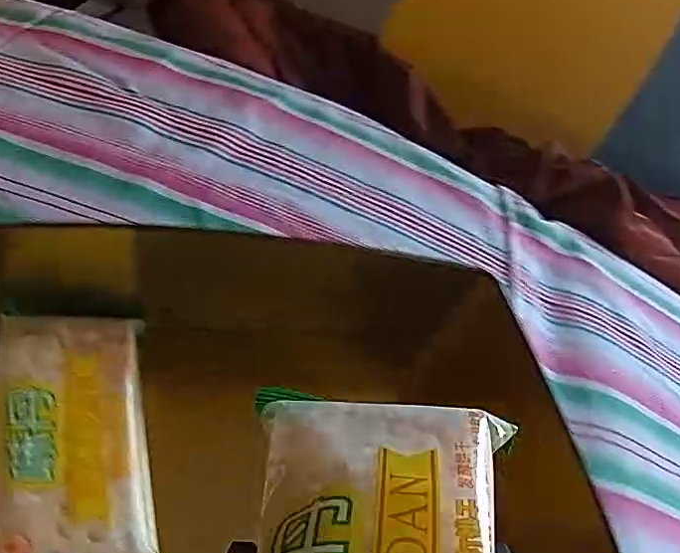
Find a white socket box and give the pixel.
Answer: not in this picture
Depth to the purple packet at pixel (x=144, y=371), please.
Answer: can't see any purple packet
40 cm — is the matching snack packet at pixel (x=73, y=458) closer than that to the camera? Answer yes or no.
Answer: yes
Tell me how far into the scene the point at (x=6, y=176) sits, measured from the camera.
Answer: 25.6 cm
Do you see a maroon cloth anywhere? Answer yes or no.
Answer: yes
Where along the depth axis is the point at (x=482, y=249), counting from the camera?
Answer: 35.2 cm
